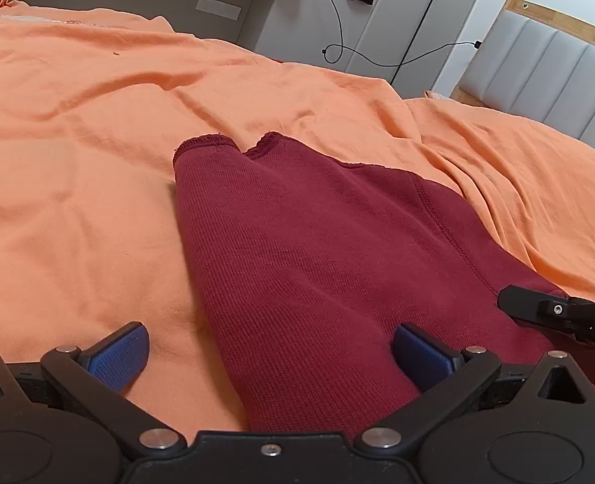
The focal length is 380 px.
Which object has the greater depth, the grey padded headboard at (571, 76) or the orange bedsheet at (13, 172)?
grey padded headboard

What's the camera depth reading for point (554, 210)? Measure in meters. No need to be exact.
0.47

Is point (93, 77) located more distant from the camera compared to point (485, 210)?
nope

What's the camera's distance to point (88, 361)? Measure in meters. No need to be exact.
0.09

